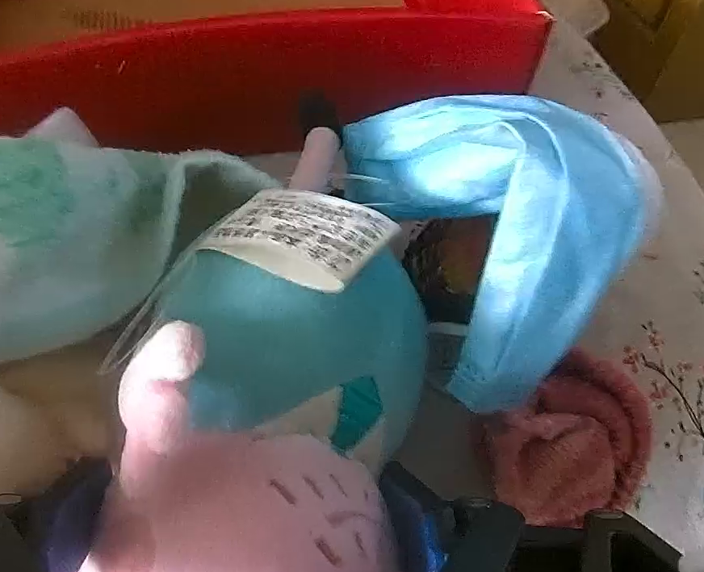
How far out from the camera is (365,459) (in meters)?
0.121

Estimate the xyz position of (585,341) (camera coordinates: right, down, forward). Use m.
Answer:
(0.089, 0.019, 0.217)

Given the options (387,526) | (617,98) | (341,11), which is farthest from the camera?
(617,98)

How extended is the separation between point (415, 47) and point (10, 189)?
0.156 meters

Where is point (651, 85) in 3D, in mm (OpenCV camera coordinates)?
(380, -251, 658)

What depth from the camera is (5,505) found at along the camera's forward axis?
83 millimetres

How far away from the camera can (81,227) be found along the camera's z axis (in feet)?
0.394

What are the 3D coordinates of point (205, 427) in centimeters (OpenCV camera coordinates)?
(-2.6, 2.6, 10.6)

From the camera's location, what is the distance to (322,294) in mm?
120

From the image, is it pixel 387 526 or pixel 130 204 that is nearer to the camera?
pixel 387 526

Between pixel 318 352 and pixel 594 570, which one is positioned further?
pixel 318 352

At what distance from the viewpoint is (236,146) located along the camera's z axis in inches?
9.32

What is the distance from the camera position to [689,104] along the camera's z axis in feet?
2.356

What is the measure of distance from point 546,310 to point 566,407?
3.8 cm

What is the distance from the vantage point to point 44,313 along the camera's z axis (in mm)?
119

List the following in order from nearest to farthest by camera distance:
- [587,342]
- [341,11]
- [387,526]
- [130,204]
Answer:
1. [387,526]
2. [130,204]
3. [341,11]
4. [587,342]

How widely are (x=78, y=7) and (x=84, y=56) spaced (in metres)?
0.152

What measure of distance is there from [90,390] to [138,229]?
0.040m

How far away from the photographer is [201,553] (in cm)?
9.0

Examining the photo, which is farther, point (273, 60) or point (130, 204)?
point (273, 60)

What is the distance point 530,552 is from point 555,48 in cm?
29.4

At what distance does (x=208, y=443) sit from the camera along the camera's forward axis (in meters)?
0.104

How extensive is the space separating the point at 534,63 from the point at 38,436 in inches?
8.69
